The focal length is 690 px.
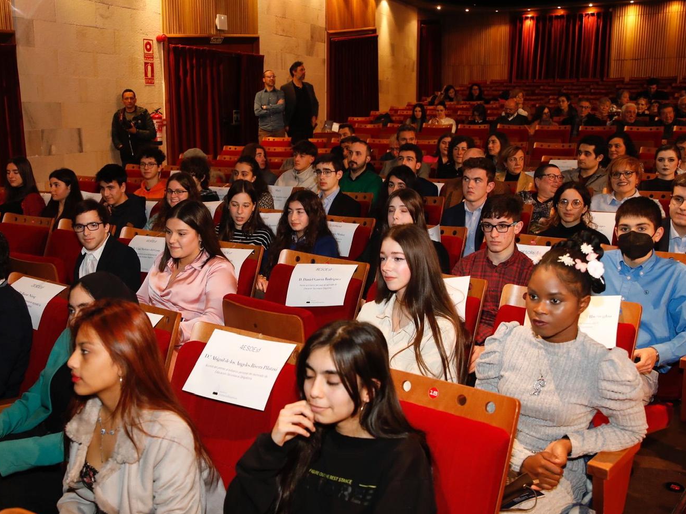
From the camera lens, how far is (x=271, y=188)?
6.61 meters

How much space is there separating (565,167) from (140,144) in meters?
5.50

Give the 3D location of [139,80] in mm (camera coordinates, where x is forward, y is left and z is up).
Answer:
(9953, 2974, 2570)

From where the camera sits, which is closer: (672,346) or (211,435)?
(211,435)

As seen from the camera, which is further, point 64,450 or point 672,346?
point 672,346

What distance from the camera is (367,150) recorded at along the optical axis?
6.44m

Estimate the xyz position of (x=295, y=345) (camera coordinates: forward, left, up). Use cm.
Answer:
(212, 15, -27)

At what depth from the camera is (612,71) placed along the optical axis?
70.9ft

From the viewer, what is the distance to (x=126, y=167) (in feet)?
28.5

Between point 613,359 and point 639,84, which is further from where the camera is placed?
point 639,84

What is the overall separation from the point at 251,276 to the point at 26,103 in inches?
250

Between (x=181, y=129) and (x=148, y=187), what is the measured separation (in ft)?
15.3

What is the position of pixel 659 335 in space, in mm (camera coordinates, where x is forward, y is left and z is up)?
(3207, -1404, -351)

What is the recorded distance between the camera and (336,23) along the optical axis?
1523cm

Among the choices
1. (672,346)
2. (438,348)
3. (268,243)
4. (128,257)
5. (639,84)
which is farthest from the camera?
(639,84)

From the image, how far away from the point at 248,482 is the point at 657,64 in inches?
878

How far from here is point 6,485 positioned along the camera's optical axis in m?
2.18

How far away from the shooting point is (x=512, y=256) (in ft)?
11.6

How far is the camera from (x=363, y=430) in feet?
5.47

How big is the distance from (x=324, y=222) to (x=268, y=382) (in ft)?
7.83

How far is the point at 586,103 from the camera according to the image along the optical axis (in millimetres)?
11441

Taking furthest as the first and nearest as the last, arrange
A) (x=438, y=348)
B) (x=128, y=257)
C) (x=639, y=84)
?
(x=639, y=84) → (x=128, y=257) → (x=438, y=348)

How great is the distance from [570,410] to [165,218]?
3.26 metres
